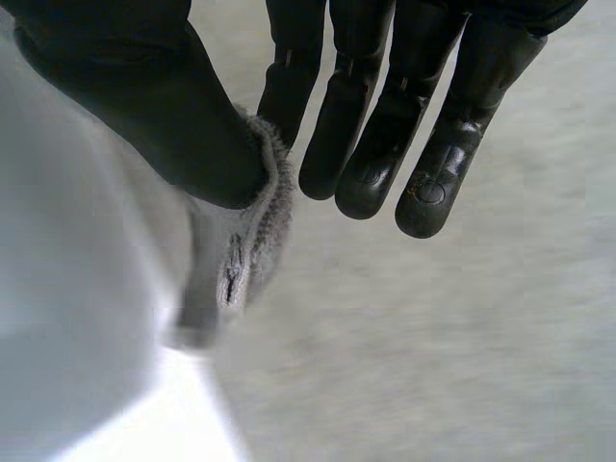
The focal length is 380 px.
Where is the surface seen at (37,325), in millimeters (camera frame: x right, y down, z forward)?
(-288, 105, 404)

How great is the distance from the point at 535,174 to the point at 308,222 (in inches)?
12.82

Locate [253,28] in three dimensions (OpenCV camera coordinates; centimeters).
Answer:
(-8.1, -31.7, 60.0)

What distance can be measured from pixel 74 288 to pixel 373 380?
418 millimetres

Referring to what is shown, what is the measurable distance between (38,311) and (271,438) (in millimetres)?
362

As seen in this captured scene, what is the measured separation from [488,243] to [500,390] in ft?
0.659

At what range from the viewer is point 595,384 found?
19.50 inches

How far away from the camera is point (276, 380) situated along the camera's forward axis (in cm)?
56.5

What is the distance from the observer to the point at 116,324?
49.5cm

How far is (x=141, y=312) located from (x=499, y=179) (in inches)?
21.36

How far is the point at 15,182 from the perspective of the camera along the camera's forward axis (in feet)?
1.484

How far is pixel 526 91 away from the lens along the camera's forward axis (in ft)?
1.735

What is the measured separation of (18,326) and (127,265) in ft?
0.606

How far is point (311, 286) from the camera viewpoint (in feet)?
1.855

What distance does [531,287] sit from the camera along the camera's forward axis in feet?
1.692

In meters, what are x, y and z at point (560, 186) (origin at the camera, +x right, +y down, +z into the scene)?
(0.355, -0.058, 0.521)

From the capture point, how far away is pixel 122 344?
0.489 meters

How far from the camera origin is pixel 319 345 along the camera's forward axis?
1.835ft
